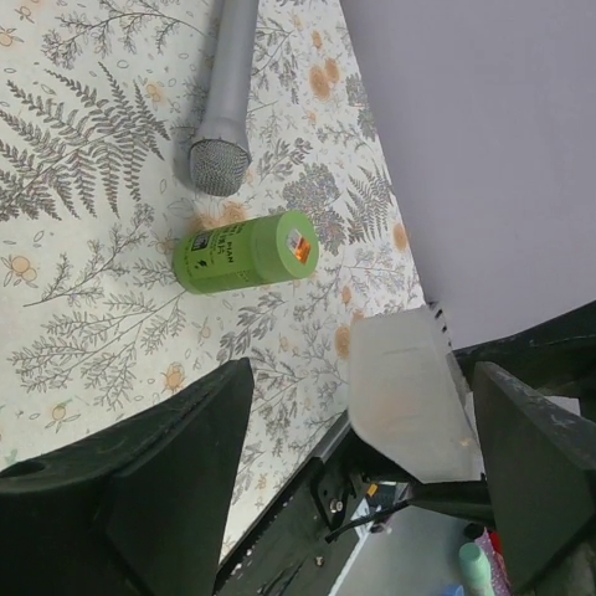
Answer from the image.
Relative to the jaws, the side-to-side position of the green bottle at (x=261, y=251) is 7.2cm to the left.
The forward offset of the green bottle at (x=261, y=251) from the gripper's fingertips along the gripper's pointing direction is 18.5cm.
Straight-line range from the fingertips to the microphone: 32.1cm.
